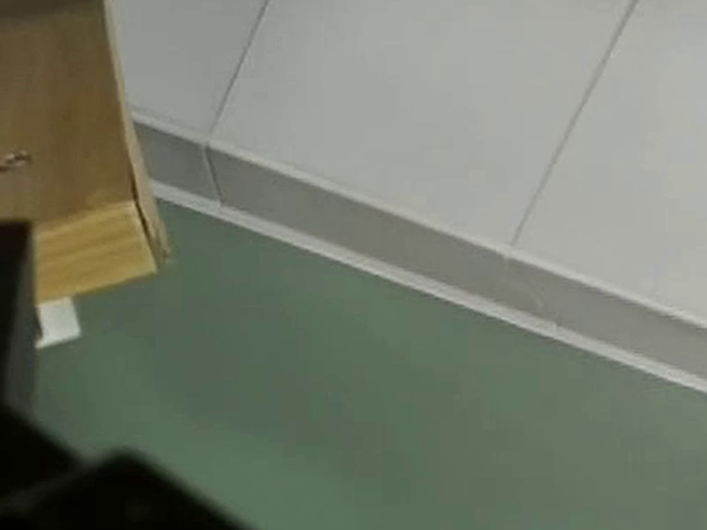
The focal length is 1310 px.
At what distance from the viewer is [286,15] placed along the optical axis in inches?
44.29

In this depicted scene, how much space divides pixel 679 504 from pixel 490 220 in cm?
39.7

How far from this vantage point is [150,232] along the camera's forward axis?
0.964 feet

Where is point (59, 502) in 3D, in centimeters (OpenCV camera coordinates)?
(-2.1, 1.7, 9.4)

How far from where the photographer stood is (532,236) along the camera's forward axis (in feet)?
4.135

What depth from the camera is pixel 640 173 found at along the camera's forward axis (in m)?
1.256

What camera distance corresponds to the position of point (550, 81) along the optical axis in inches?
47.26

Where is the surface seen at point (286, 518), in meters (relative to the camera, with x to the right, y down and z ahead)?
(-0.035, 0.124, 0.667)

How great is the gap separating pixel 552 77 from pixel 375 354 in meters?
0.404

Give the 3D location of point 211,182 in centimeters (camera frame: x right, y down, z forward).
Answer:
(-11.7, -6.8, 107.8)

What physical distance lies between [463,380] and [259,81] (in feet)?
1.163

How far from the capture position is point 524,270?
1.234m

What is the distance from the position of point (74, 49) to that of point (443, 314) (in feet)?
2.102

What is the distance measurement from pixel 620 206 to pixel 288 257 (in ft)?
1.310

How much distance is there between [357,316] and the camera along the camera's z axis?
95.6cm

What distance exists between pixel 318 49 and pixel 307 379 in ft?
1.346

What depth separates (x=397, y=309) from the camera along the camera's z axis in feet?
3.294

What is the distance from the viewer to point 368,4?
3.732 ft
